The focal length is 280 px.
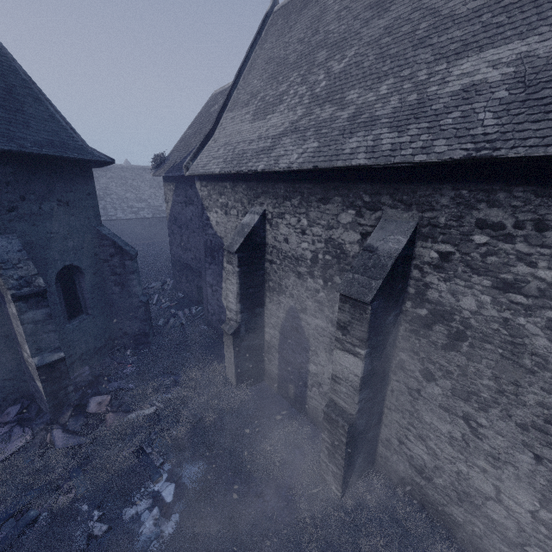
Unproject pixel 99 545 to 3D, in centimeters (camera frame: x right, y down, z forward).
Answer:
(-323, 493, 505)

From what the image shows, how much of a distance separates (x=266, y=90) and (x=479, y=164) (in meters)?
7.63

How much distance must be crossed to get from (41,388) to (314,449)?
723cm

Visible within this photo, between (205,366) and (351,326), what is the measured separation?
7379 mm

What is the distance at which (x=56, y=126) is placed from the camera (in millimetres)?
8320

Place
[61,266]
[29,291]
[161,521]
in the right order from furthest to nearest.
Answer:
1. [61,266]
2. [29,291]
3. [161,521]

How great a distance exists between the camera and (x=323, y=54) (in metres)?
7.44

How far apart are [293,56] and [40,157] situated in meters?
7.96

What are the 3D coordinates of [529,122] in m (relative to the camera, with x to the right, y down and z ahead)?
(2.99, -1.82, 3.26)

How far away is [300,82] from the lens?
307 inches

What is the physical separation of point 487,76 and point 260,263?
609cm

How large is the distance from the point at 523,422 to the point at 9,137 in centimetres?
1185

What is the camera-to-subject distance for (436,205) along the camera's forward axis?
4.39m

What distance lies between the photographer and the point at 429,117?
14.1ft

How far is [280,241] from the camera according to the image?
24.9ft

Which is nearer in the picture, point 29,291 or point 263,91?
point 29,291

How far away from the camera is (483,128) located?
3590 mm

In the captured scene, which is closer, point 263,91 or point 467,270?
point 467,270

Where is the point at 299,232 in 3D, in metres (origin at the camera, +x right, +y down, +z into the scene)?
(0.60, -1.10, 6.95)

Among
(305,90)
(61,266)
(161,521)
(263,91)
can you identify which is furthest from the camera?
(263,91)

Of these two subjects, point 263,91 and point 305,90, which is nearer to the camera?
point 305,90

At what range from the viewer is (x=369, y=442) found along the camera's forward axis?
5.90m

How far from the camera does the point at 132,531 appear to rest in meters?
5.13
